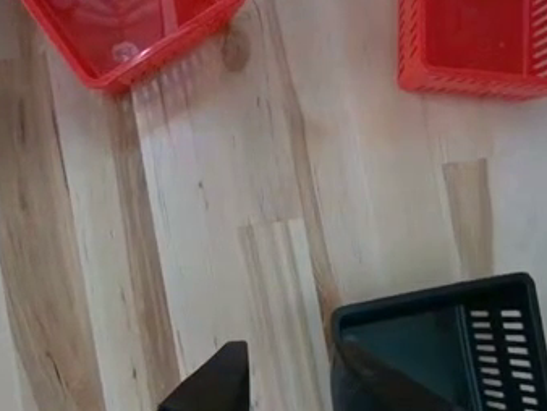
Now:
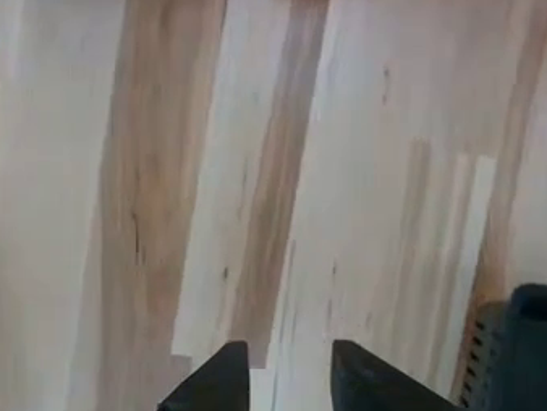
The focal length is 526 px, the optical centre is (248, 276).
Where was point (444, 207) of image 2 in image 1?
[278, 266]
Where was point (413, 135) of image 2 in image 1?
[236, 222]
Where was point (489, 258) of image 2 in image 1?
[325, 291]
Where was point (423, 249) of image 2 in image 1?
[274, 301]
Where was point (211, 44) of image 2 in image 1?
[64, 209]
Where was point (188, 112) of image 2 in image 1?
[64, 263]
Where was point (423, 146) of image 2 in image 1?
[246, 228]
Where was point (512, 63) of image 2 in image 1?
[287, 150]
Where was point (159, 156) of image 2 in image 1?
[52, 303]
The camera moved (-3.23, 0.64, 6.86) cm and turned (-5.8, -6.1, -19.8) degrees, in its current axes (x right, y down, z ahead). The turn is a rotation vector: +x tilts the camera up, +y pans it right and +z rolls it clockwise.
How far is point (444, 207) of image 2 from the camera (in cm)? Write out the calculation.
In image 1: (278, 266)
Lens distortion: small
Corrected for the turn = (278, 266) rotated by (5.8, 6.1, 19.8) degrees = (345, 234)
Disparity in x = 345 - 444 = -99 px
Pixels from centre = 345 - 248 = 97 px
Depth = (focal length * move right - pixels from centre * move ahead) / disparity = (526 * (-3.23) - 97 * 6.86) / (-99) = (-1698.98 - 665.42) / (-99) = -2364.4 / (-99) = 23.9 cm
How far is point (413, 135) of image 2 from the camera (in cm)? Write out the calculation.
In image 1: (236, 222)
Lens distortion: small
Corrected for the turn = (236, 222) rotated by (5.8, 6.1, 19.8) degrees = (320, 177)
Disparity in x = 320 - 413 = -93 px
Pixels from centre = 320 - 248 = 72 px
Depth = (focal length * move right - pixels from centre * move ahead) / disparity = (526 * (-3.23) - 72 * 6.86) / (-93) = (-1698.98 - 493.92) / (-93) = -2192.9 / (-93) = 23.6 cm
